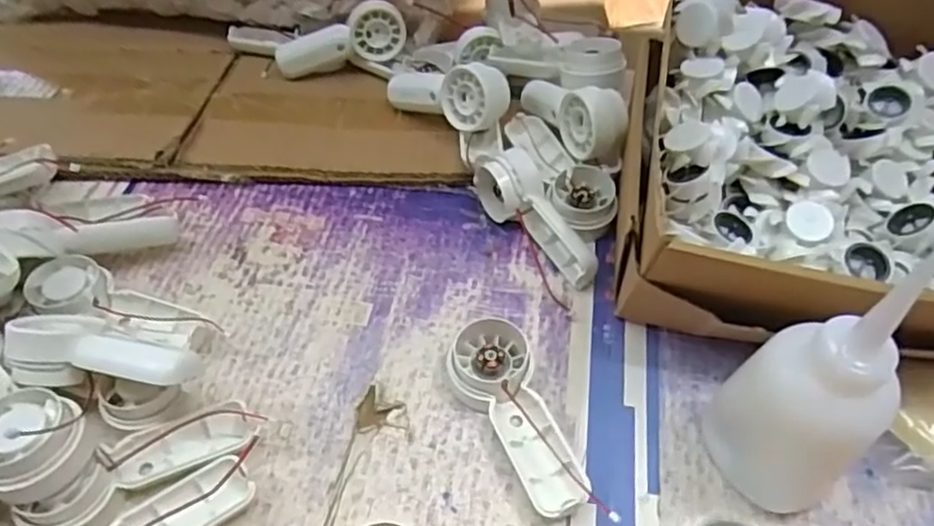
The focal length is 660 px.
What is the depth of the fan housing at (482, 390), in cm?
35.1
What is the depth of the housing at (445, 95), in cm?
50.1
